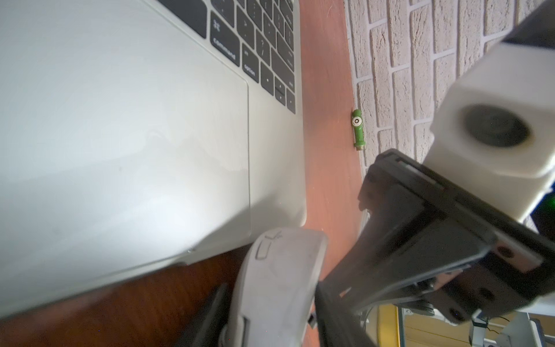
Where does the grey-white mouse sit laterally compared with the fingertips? right by 0.1 inches
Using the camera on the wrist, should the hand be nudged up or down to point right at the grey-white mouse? up
